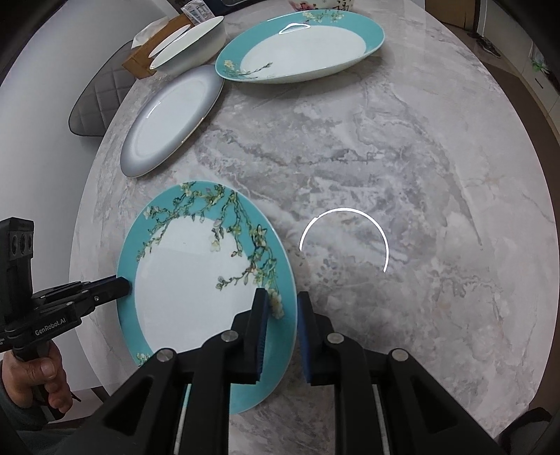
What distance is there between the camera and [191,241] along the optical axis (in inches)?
6.37

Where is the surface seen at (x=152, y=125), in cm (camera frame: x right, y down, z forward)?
(-20.0, -18.4, 25.5)

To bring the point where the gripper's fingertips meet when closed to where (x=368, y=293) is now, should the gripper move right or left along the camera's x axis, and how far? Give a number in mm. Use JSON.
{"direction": "right", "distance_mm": 56}

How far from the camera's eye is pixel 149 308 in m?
0.169

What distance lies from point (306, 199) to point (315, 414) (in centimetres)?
16.4

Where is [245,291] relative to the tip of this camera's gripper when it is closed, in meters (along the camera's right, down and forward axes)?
(-0.024, -0.005, 0.010)

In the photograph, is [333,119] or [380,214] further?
[333,119]

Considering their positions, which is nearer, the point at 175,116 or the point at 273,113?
the point at 273,113

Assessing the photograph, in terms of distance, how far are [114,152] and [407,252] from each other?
490 mm

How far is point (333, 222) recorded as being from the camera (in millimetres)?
145

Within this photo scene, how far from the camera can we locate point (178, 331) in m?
0.155

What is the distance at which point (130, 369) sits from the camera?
19.1 cm

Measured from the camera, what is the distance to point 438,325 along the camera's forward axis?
10.8cm

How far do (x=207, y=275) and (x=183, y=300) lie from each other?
0.034 metres

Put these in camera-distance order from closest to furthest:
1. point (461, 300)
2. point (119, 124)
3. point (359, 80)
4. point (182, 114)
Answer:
point (461, 300), point (359, 80), point (182, 114), point (119, 124)

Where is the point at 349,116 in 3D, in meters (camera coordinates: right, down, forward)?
(0.060, -0.110, 0.156)

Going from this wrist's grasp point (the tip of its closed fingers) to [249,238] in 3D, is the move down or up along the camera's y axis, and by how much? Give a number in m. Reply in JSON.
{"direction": "up", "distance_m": 0.039}

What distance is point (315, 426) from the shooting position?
0.390ft

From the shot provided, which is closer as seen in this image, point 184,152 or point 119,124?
point 184,152

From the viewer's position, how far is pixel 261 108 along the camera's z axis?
0.188 m

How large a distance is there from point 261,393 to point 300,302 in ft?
0.233

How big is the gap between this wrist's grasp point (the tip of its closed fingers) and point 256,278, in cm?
2.3

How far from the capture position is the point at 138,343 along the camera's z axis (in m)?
0.163

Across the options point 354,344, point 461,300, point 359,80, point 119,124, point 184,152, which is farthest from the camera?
point 119,124

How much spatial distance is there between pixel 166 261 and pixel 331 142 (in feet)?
0.562

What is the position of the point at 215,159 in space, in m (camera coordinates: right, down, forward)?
(-0.064, -0.082, 0.193)
